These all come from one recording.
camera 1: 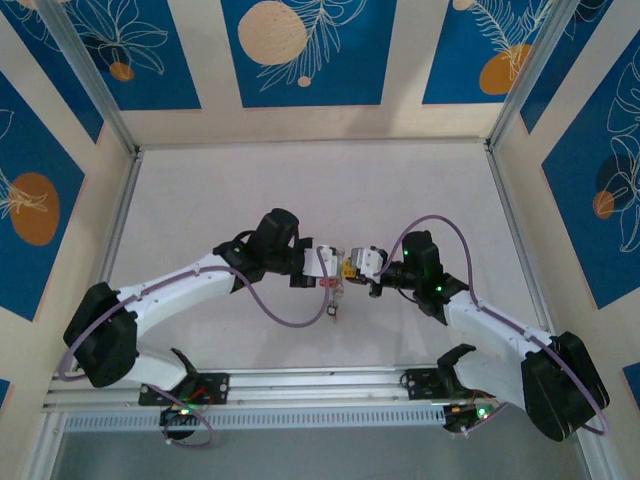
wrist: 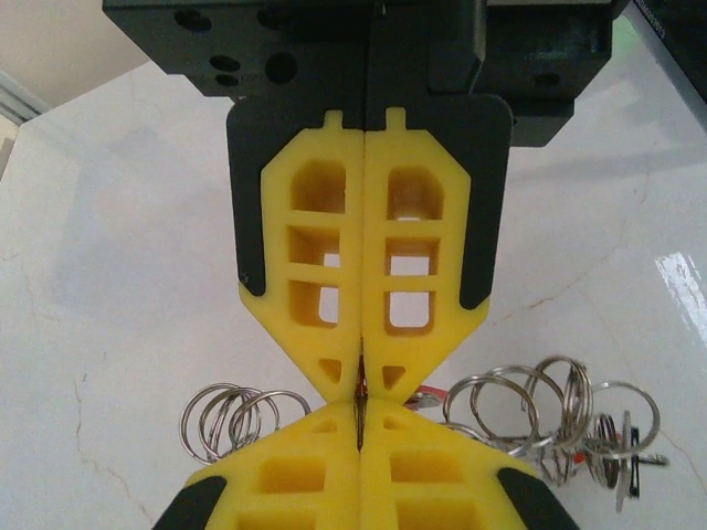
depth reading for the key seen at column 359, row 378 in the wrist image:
96 millimetres
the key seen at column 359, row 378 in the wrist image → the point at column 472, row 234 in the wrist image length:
40 millimetres
